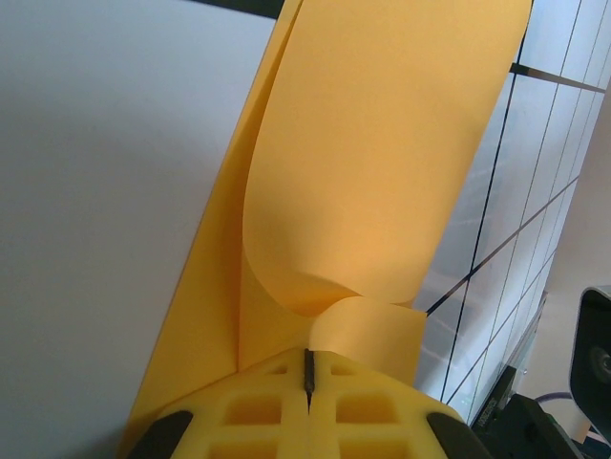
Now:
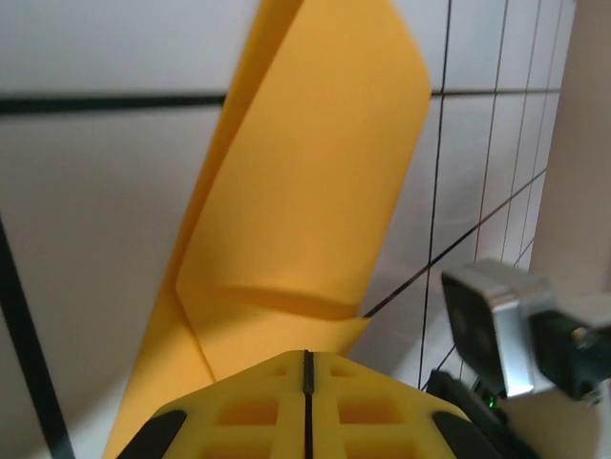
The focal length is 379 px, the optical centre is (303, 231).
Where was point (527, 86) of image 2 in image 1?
[584, 79]
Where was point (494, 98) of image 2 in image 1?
[557, 84]
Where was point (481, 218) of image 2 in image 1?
[521, 224]
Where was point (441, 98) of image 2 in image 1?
[514, 75]
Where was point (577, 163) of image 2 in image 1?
out of view
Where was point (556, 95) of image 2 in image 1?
[601, 95]
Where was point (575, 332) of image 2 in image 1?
out of view
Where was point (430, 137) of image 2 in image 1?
[496, 120]
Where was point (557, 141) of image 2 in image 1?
[592, 147]
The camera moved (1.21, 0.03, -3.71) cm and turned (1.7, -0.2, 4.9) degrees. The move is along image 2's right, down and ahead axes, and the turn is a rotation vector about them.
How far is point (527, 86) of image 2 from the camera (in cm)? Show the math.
Match in image 1: (584, 79)
Lens distortion: small
Without the rotation = (584, 79) rotated by (-1.7, 0.2, -4.9) degrees = (569, 68)
Shift in x = 569 − 527 = 42 px
Pixels from centre = 569 − 303 = 266 px
Depth = (focal length × move right − pixels from centre × move ahead) / shift = (379 × 1.21 − 266 × (-3.71)) / 42 = (458.59 − (-986.86)) / 42 = 1445.45 / 42 = 34.4 cm
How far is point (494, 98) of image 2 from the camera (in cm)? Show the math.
Match in image 1: (557, 84)
Lens distortion: small
Without the rotation = (557, 84) rotated by (-1.7, 0.2, -4.9) degrees = (543, 76)
Shift in x = 543 − 494 = 49 px
Pixels from centre = 543 − 303 = 240 px
Depth = (focal length × move right − pixels from centre × move ahead) / shift = (379 × 1.21 − 240 × (-3.71)) / 49 = (458.59 − (-890.4)) / 49 = 1348.99 / 49 = 27.5 cm
